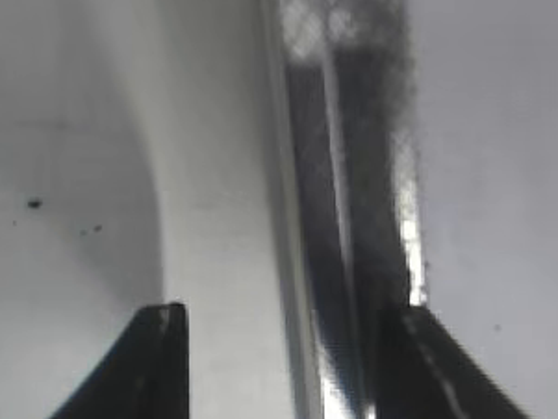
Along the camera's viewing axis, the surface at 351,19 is 11.0cm out.
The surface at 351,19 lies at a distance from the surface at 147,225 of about 4.1cm.
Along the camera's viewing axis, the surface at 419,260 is 12.8cm out.
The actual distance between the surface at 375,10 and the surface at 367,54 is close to 0.6cm.
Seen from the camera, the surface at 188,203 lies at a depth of 12.6cm.
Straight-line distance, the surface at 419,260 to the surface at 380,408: 2.3cm.
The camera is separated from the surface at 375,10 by 11.0cm.
